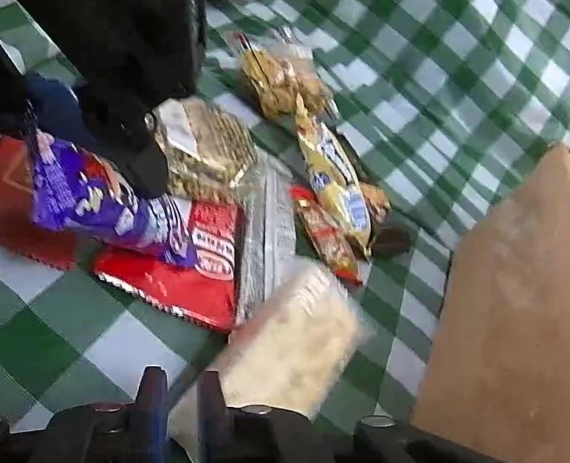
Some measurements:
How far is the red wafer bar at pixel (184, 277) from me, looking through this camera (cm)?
Around 24.2cm.
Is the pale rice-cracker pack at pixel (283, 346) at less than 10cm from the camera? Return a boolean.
False
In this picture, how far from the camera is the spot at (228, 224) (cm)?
Around 27.8cm.
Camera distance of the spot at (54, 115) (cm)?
Around 15.8cm.
